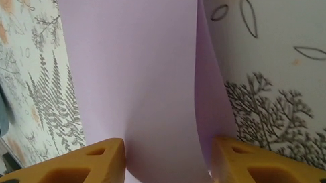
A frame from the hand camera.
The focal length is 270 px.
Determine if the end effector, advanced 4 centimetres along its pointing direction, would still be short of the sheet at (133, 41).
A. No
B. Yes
A
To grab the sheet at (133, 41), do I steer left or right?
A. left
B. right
A
